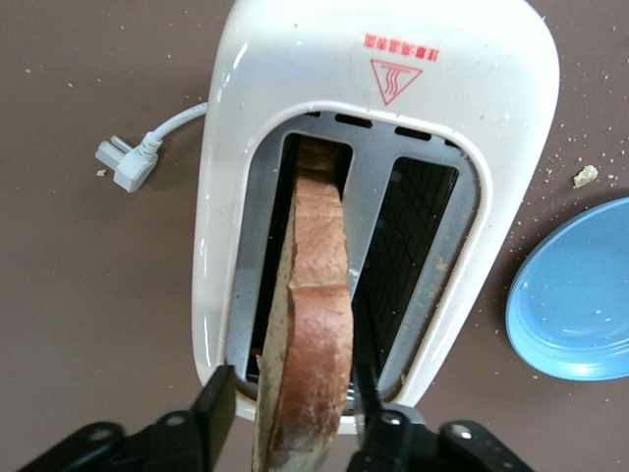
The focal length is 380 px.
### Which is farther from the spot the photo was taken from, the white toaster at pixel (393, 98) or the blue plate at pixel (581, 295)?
the blue plate

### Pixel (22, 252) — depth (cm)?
about 34.0 cm

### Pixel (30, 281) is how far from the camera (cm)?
about 35.5 cm

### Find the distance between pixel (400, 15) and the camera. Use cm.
about 11.4 cm

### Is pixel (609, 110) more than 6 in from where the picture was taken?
yep

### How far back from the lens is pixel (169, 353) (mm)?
about 395 mm

